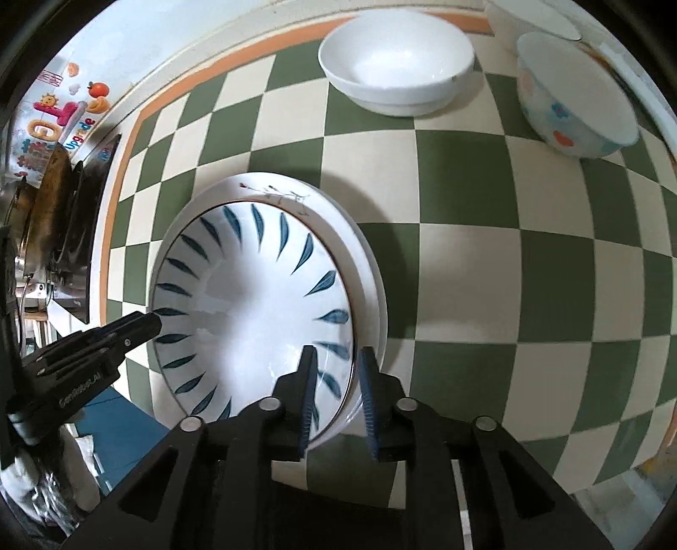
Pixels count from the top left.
closest to lens, the white bowl near [397, 72] or the white plate near [360, 253] = The white plate.
the blue-leaf plate near [254, 303] camera range = 188 mm.
depth at pixel [127, 237] = 281 mm.
viewer distance to pixel [347, 324] = 142 mm.
pixel [345, 141] observed depth = 186 mm.
